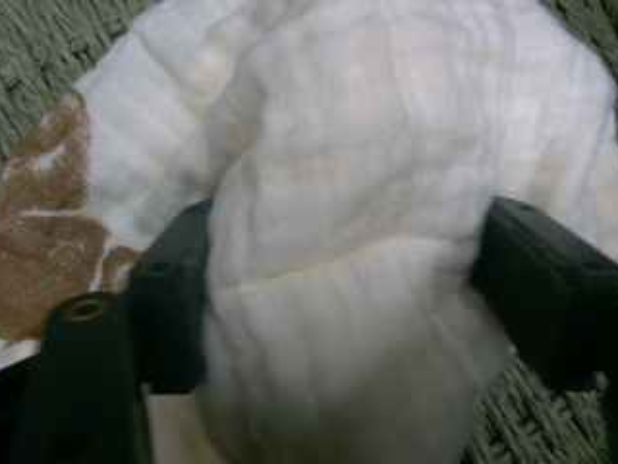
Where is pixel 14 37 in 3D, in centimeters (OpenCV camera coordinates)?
(-7.8, -5.1, 11.3)

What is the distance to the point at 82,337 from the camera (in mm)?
63

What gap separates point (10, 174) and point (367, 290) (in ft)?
0.28

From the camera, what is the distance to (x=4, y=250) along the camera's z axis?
0.09 meters

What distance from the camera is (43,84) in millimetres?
113

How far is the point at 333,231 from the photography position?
7.9 cm

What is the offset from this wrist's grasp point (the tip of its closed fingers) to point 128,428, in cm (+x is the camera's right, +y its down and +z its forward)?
(-3.6, 1.7, -6.2)

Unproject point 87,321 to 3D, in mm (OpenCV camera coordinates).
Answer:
(-34, 14, 66)

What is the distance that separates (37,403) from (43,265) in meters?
0.05

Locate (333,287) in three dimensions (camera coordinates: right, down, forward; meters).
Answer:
(0.005, 0.010, 0.077)

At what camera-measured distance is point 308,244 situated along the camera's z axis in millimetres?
79

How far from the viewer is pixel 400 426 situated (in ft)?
0.25

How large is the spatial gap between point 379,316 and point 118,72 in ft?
0.26

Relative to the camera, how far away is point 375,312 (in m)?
0.08

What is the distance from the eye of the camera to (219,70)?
3.69 inches

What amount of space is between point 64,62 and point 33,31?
0.01 meters

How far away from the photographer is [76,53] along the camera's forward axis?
0.11 m

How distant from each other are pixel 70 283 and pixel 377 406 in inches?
2.77
